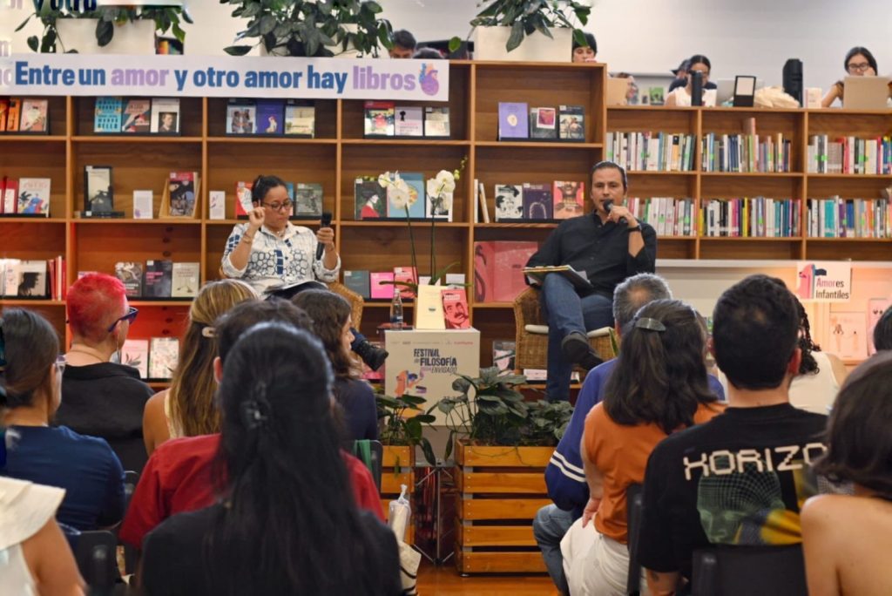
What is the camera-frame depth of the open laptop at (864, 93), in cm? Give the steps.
Opposite edges: (843, 93), (891, 93)
Actual span parallel to the image plane: about 34.0 cm
Span in the image = 891 - 843 = 48 px
Focal length: about 1120 px
Distance = focal length * actual span / span in the image = 1120 * 34.0 / 48 = 793.3 cm
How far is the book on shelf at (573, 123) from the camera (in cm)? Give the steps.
Opposite edges: (571, 105), (571, 141)
Actual span parallel to the image plane: about 21.4 cm
Span in the image = 141 - 105 = 36 px
Distance = focal length * actual span / span in the image = 1120 * 21.4 / 36 = 665.8 cm
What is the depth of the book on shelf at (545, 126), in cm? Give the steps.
Opposite edges: (543, 107), (543, 140)
Actual span parallel to the image plane: about 19.8 cm
Span in the image = 140 - 107 = 33 px
Distance = focal length * actual span / span in the image = 1120 * 19.8 / 33 = 672.0 cm
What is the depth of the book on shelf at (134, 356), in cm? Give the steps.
Opposite edges: (142, 339), (142, 378)
Actual span parallel to the image plane: about 23.0 cm
Span in the image = 378 - 339 = 39 px
Distance = focal length * actual span / span in the image = 1120 * 23.0 / 39 = 660.5 cm
